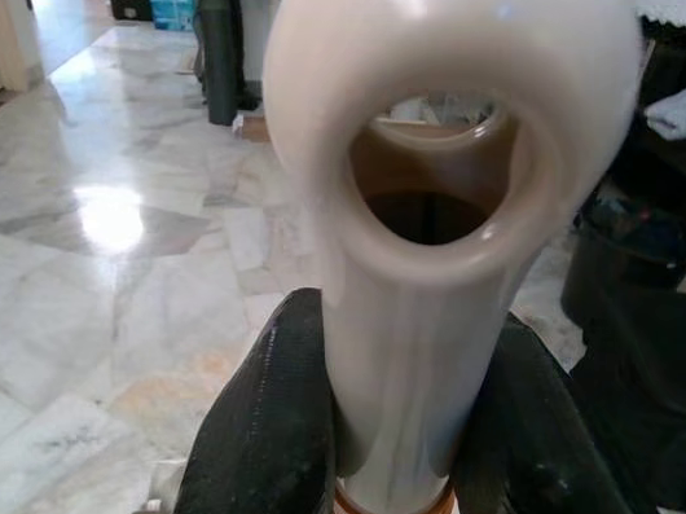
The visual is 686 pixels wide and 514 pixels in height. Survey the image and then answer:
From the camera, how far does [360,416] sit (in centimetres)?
6.8

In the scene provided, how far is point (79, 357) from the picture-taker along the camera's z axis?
1088 millimetres

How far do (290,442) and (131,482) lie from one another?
95.4 centimetres

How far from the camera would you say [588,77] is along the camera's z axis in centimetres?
5.3

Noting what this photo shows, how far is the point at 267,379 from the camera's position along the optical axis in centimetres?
6.7

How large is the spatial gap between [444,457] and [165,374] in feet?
3.548

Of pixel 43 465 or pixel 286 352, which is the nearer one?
pixel 286 352

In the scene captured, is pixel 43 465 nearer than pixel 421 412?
No

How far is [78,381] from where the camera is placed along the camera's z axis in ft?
3.400

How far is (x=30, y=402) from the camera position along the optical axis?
3.243 feet

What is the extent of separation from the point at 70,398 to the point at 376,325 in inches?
43.79

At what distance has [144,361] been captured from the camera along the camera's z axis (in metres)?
1.093

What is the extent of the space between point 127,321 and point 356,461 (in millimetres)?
1219

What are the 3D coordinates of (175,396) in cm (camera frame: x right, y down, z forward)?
(-32.6, 27.3, 102.1)

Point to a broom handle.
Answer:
(420, 211)

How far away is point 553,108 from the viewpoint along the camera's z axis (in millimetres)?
55

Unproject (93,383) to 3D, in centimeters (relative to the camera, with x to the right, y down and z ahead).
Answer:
(-49.2, 25.1, 103.6)
